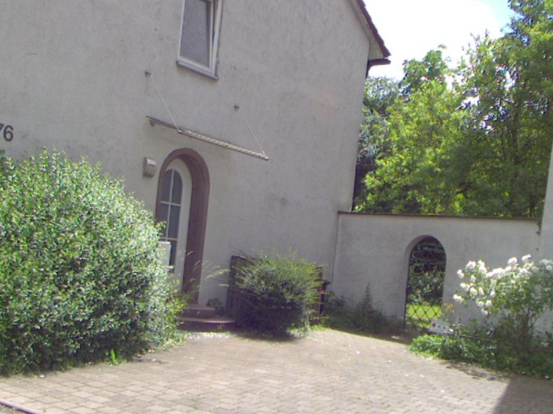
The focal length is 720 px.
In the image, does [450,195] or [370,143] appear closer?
[450,195]

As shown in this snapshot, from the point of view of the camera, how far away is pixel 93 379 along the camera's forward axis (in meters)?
6.80

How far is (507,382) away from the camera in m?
9.48

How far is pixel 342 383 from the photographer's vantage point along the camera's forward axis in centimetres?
813

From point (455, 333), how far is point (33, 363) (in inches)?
265

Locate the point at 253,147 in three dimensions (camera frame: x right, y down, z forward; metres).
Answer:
(-0.43, -1.02, 13.25)

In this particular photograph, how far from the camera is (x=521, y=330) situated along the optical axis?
12620mm

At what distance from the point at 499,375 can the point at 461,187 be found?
8.31 meters

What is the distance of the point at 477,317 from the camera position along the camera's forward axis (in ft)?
43.5

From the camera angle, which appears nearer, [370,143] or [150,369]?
[150,369]

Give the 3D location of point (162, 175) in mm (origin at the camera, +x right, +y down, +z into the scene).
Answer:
(-1815, -483, 11540)

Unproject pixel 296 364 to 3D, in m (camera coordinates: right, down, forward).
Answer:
(0.25, 1.95, 9.12)

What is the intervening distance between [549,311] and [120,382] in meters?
8.10

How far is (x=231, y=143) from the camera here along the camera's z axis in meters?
12.7

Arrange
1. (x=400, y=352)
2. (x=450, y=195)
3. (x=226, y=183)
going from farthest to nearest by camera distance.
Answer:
(x=450, y=195), (x=226, y=183), (x=400, y=352)

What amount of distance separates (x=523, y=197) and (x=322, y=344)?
5480 mm

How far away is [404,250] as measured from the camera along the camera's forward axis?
14.5m

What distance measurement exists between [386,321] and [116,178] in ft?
21.0

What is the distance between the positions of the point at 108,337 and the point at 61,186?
1.78m

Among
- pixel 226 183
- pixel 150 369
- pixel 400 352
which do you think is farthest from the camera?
pixel 226 183

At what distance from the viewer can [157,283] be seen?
9.37 metres

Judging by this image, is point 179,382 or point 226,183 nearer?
point 179,382

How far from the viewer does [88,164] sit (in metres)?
8.44
